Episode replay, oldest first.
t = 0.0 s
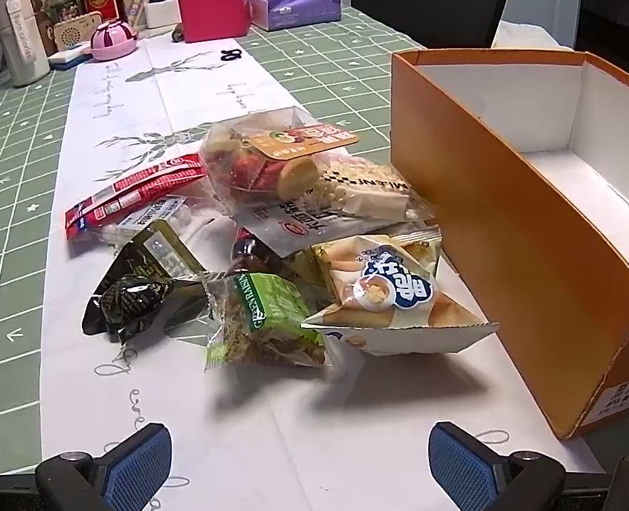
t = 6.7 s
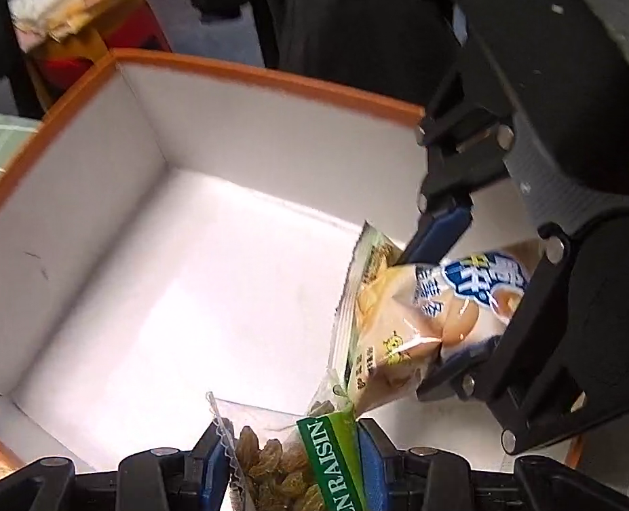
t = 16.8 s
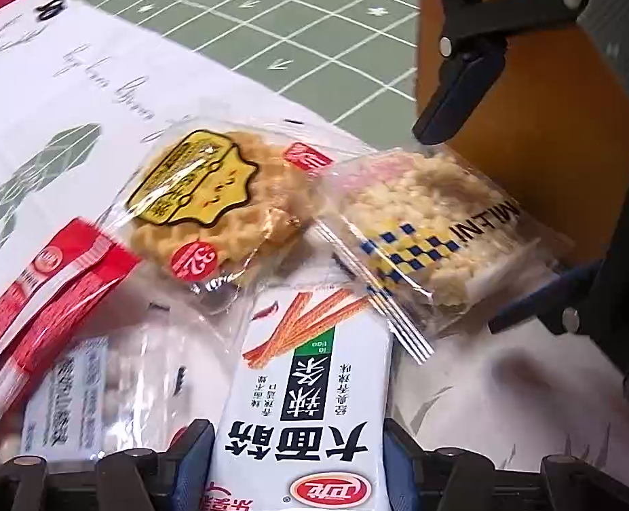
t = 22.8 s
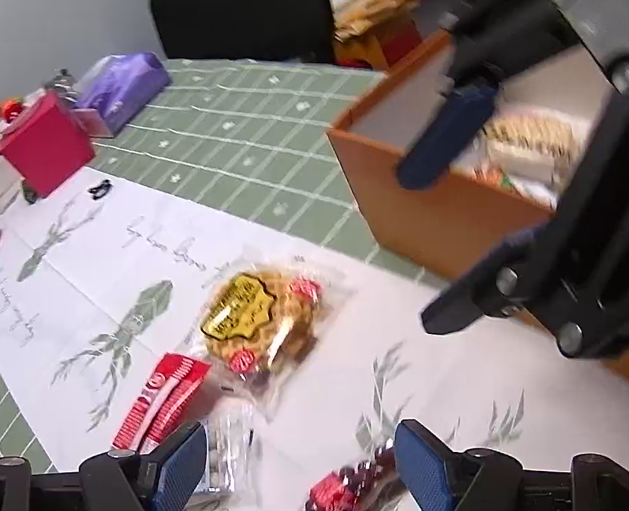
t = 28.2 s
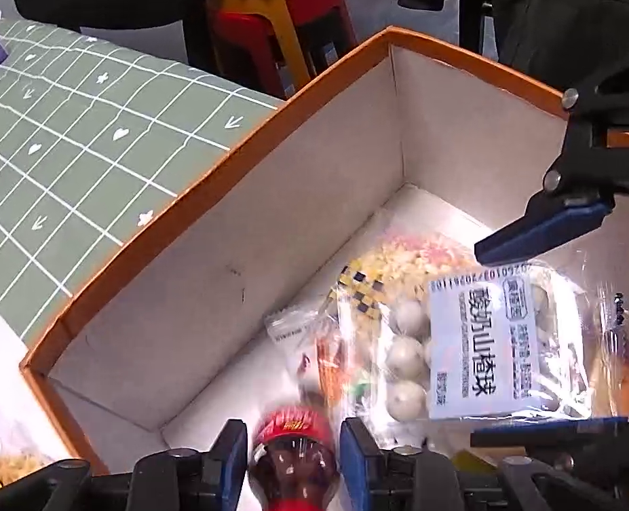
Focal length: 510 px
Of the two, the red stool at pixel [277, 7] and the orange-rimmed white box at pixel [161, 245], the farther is the red stool.
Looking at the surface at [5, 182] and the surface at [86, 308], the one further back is the surface at [5, 182].
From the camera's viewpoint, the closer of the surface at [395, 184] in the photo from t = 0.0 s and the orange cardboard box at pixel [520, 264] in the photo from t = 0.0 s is the orange cardboard box at pixel [520, 264] in the photo from t = 0.0 s.
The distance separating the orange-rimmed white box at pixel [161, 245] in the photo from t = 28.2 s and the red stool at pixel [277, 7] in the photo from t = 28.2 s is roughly 81.3 cm.
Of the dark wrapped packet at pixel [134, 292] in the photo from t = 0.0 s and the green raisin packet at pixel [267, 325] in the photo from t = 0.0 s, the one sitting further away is the dark wrapped packet.
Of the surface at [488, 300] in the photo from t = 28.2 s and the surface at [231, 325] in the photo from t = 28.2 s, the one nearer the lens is the surface at [488, 300] in the photo from t = 28.2 s.
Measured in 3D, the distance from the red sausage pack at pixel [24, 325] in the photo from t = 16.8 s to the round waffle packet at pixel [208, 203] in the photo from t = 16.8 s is 9.6 cm.
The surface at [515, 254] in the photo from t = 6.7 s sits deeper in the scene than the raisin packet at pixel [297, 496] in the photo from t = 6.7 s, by 7.2 cm.
